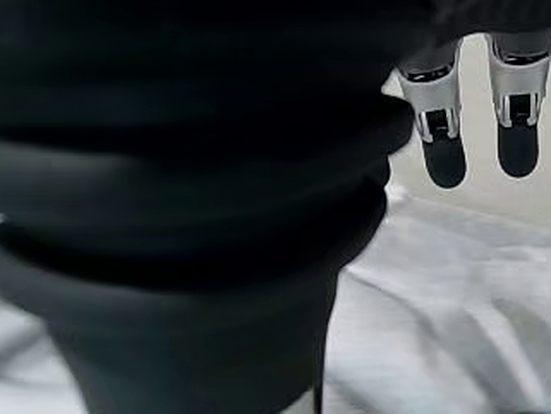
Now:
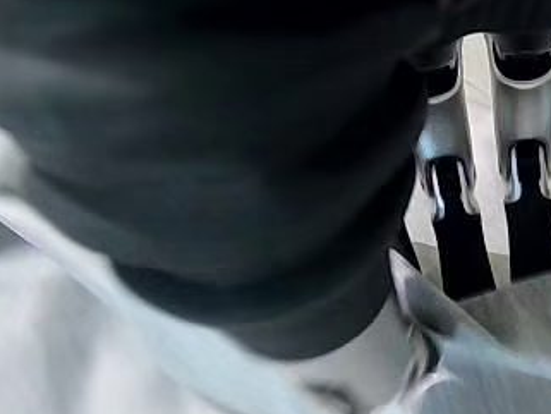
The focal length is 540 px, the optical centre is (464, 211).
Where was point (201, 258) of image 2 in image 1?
on the gripper
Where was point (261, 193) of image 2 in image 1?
on the gripper
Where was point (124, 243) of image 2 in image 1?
on the gripper
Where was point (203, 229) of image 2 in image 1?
on the gripper
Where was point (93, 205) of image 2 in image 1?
on the gripper
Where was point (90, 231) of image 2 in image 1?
on the gripper
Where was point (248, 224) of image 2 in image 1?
on the gripper
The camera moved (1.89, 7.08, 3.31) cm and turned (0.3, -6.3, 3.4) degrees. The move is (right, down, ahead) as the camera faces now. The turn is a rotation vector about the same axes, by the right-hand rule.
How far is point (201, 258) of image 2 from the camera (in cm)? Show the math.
Match in image 1: it moves with the camera, so can't triangulate
Depth by eye ≈ 6.9 cm
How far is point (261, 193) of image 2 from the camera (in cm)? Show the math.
Match in image 1: it moves with the camera, so can't triangulate
Depth by eye ≈ 6.2 cm
